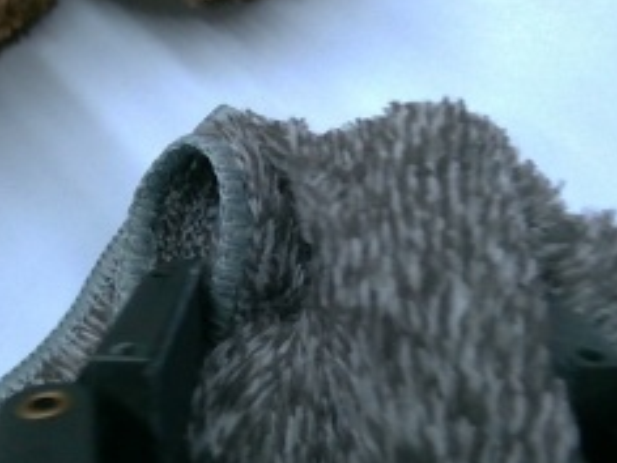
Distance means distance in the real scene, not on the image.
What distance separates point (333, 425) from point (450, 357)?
0.7 inches.

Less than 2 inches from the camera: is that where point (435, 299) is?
No.

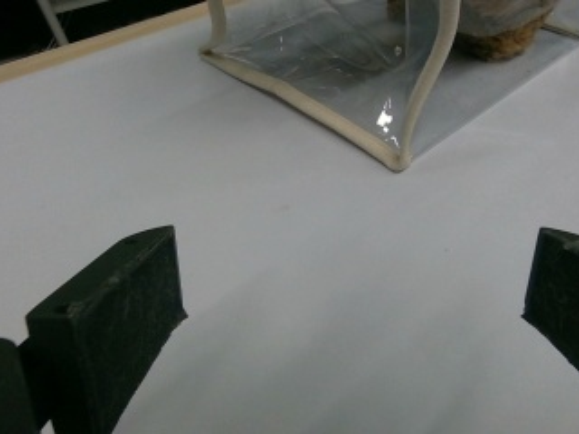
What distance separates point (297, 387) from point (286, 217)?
3.3 inches.

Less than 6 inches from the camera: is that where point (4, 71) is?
No.

